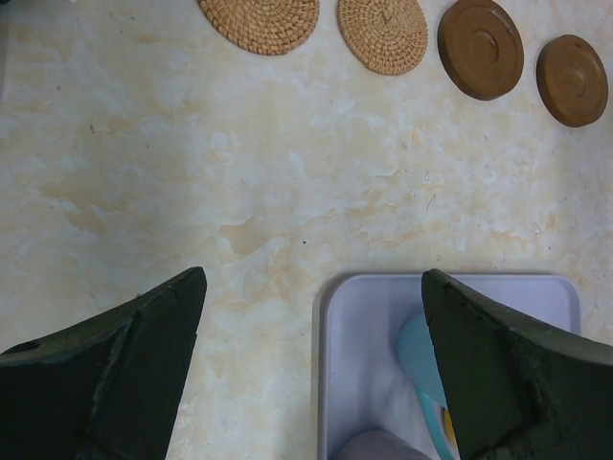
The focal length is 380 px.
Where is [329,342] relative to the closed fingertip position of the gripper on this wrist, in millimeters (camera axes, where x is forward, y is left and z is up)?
(166, -15, -75)

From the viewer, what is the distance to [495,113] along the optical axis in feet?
1.329

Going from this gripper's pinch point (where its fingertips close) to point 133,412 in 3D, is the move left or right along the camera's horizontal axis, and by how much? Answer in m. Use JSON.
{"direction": "left", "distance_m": 0.046}

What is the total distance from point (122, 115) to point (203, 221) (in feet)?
0.321

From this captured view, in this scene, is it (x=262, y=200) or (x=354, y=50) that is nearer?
(x=262, y=200)

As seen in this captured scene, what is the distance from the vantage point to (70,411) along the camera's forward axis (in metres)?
0.069

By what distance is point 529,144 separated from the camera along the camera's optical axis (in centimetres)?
42.0

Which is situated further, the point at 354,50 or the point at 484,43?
the point at 484,43

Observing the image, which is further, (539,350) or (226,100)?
(226,100)

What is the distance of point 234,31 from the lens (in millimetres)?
306

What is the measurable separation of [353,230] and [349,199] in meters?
0.028

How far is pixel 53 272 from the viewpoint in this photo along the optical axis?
25.2 centimetres

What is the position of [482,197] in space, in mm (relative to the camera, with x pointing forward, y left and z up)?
(390, -179, 34)

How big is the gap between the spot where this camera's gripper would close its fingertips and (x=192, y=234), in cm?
16.6

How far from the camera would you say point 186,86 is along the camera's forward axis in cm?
29.2

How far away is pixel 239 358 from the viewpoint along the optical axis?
0.958 ft

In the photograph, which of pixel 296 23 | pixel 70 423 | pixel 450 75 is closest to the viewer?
pixel 70 423

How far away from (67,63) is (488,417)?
32.4 cm

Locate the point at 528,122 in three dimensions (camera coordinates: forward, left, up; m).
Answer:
(0.422, -0.247, 0.123)

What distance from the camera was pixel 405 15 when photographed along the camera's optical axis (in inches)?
14.44

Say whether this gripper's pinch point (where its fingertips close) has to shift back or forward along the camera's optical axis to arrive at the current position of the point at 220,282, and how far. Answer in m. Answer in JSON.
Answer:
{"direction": "forward", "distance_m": 0.142}

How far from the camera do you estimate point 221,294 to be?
11.44 inches

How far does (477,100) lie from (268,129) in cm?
23.6

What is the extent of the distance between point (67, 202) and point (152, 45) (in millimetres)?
135

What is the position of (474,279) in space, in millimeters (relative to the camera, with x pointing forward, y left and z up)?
(373, -164, -49)

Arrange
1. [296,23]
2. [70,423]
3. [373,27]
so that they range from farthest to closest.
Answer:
[373,27]
[296,23]
[70,423]

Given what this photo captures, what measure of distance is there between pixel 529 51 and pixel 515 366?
0.474 meters
